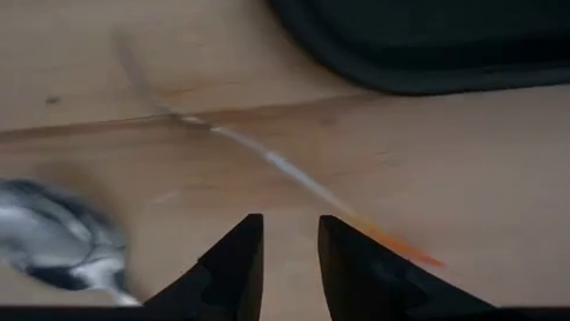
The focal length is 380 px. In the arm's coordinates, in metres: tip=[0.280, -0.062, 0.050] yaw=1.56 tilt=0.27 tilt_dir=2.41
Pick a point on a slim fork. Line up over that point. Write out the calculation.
Slim fork: at (294, 173)
Going straight down, the gripper lands at: (259, 191)
Offset right in the picture ≈ 0.016 m
Offset up in the picture ≈ 0.007 m
Picture right, in the arm's axes = (cos(yaw), sin(yaw)) = (cos(1.56), sin(1.56)) = (0.011, 1.000)
Picture up, in the arm's axes = (-sin(yaw), cos(yaw)) = (-1.000, 0.011)
Move = offset right × picture right + offset up × picture up = 0.016 × (0.011, 1.000) + 0.007 × (-1.000, 0.011) = (-0.007, 0.016) m
New position = tip + move = (0.280, -0.062) + (-0.007, 0.016) = (0.273, -0.046) m
Length of the move = √((-0.007)² + 0.016²) = 0.017 m
Already lined up (within 0.02 m)? 0.017 < 0.02, so yes
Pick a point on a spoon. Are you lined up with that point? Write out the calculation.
Spoon: at (46, 235)
Going straight down, the gripper lands at: (259, 191)
Offset right in the picture ≈ -0.088 m
Offset up in the picture ≈ -0.014 m
Picture right, in the arm's axes = (cos(yaw), sin(yaw)) = (cos(1.56), sin(1.56)) = (0.011, 1.000)
Picture up, in the arm's axes = (-sin(yaw), cos(yaw)) = (-1.000, 0.011)
Move = offset right × picture right + offset up × picture up = -0.088 × (0.011, 1.000) + (-0.014) × (-1.000, 0.011) = (0.013, -0.088) m
New position = tip + move = (0.280, -0.062) + (0.013, -0.088) = (0.293, -0.150) m
Length of the move = √(0.013² + (-0.088)²) = 0.089 m
Lined up (within 0.02 m)? 0.089 ≥ 0.02, so no
